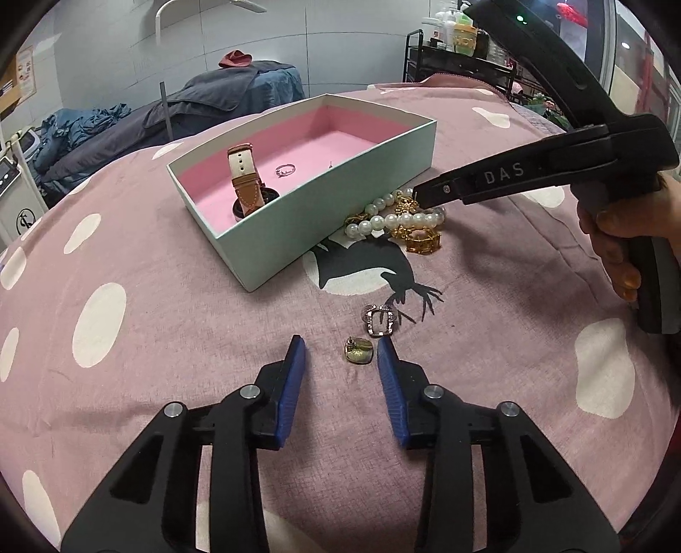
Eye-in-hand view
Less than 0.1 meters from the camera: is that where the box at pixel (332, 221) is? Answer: No.
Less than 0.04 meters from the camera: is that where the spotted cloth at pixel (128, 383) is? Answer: No.
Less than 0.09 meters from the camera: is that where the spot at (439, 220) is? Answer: No.
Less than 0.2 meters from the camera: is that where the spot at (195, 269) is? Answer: Yes.
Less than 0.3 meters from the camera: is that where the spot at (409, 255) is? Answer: Yes.
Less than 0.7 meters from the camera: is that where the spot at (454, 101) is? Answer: Yes.
